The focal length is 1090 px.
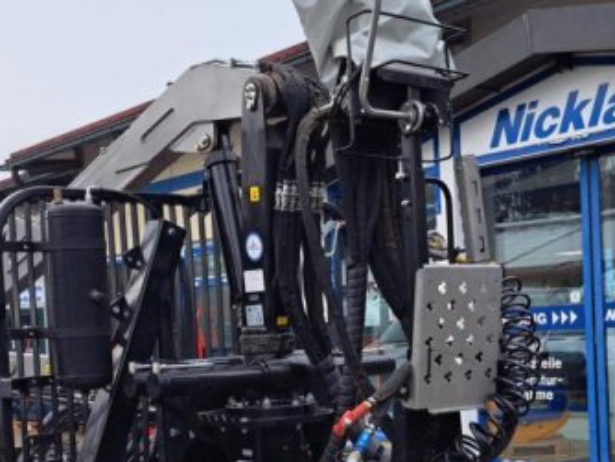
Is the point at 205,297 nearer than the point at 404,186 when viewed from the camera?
No

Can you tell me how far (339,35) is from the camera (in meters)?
4.07

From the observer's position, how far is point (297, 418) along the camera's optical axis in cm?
417

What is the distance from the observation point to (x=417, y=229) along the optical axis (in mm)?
4122

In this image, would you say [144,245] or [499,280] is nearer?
[499,280]

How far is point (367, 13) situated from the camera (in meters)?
3.98

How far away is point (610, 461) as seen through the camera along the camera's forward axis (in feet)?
27.9

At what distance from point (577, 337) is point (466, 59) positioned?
2.44 m

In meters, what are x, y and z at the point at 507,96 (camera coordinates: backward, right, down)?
(-9.11, 1.63, -1.09)

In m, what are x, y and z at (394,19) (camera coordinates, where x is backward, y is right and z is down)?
(-4.01, 0.31, -0.75)

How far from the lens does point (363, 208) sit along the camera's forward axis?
407 centimetres

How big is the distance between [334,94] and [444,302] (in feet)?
2.86

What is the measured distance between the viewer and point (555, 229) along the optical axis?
908 cm

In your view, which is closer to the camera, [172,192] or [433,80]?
[433,80]

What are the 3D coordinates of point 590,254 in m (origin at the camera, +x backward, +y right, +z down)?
(-8.65, 2.23, 0.19)

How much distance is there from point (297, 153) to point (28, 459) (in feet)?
5.57

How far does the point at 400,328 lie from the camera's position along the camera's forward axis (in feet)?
13.9

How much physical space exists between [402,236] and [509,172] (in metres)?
5.44

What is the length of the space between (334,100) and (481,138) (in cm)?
559

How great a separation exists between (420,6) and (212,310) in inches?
67.0

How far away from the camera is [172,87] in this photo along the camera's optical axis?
5.00 metres
